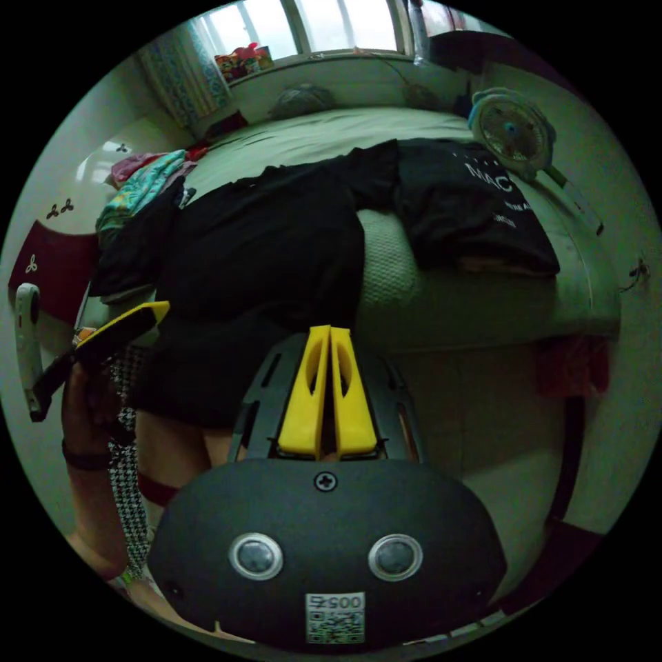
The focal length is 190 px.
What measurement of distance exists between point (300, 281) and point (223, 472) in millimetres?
266

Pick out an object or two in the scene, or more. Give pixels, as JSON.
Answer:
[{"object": "small round fan", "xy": [514, 127]}]

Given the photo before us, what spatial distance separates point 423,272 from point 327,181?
0.293 m

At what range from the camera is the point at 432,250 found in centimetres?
21.3

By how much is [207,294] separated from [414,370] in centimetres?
71.5

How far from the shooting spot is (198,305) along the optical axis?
314 mm

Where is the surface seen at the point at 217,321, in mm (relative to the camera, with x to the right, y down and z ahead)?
(-202, -24, 303)

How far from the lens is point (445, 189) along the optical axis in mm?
218

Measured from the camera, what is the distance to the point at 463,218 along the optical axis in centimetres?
20.0

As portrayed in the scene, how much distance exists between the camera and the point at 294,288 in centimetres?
28.0

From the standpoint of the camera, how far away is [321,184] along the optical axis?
1.116ft

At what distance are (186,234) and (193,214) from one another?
0.078m

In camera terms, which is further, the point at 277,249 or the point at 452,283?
the point at 277,249

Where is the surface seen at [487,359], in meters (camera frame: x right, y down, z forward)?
(0.657, 0.103, 0.661)

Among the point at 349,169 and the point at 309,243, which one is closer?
the point at 309,243

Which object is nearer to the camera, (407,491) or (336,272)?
(407,491)

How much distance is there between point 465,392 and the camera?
640mm

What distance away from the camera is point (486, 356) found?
666mm
